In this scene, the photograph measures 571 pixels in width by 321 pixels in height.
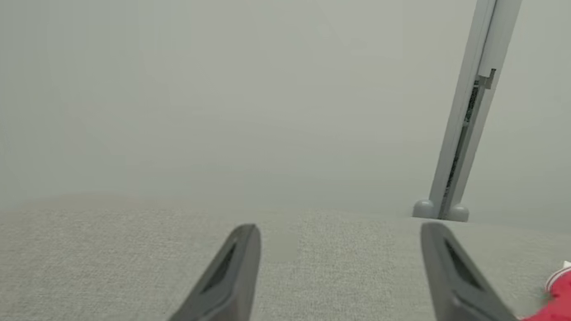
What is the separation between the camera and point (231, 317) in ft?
0.26

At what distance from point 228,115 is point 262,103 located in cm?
6.7

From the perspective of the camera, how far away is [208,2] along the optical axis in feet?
2.29

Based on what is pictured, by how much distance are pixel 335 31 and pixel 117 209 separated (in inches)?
17.55

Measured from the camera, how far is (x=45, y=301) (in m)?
0.29

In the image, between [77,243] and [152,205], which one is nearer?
[77,243]

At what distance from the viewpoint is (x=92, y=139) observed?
802 mm

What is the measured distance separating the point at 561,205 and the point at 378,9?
1.719 ft

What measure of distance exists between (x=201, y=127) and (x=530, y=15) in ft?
1.95

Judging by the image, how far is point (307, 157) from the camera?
767mm

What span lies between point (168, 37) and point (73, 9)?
15.2 centimetres

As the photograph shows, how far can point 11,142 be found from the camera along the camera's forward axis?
82.1 centimetres

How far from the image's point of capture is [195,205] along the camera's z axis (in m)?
0.44

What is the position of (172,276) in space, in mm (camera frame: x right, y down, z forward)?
(-83, 88, 311)

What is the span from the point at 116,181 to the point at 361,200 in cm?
47.1

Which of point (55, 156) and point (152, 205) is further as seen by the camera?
point (55, 156)

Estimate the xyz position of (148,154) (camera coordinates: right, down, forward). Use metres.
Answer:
(-0.249, -0.008, 0.800)

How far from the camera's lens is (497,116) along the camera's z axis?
695mm

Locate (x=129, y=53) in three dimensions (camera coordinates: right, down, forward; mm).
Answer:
(-255, -176, 741)

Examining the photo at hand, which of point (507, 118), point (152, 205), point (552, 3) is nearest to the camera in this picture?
point (152, 205)

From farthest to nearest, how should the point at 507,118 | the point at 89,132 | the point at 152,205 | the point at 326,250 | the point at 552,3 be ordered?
the point at 89,132 → the point at 507,118 → the point at 552,3 → the point at 152,205 → the point at 326,250

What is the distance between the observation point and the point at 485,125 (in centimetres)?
70.3

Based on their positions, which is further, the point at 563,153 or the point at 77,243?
the point at 563,153
